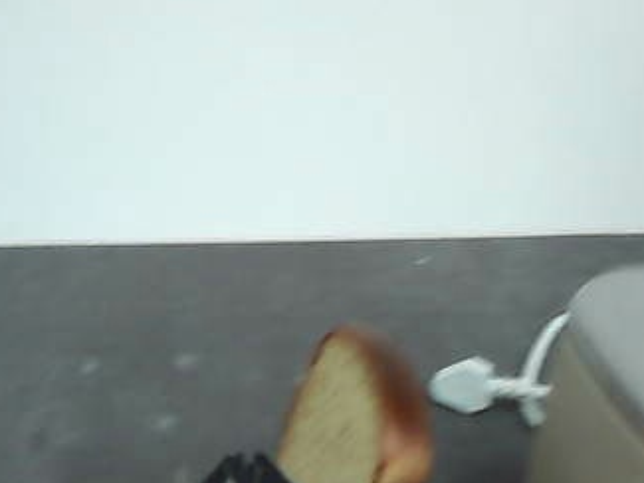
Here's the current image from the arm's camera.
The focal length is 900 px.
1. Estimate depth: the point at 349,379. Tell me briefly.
36 cm.
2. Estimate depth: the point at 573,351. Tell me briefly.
32 cm.
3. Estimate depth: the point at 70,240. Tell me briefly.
77 cm.
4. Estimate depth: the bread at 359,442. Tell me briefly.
34 cm.
